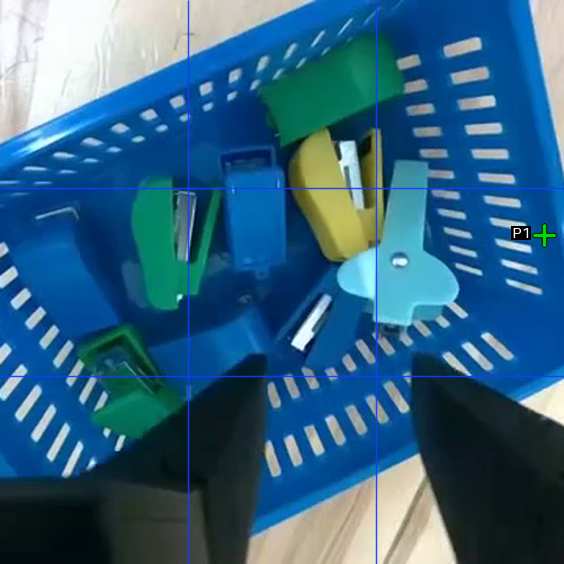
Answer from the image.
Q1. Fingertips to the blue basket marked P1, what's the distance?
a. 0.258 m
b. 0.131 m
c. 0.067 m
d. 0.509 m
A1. c

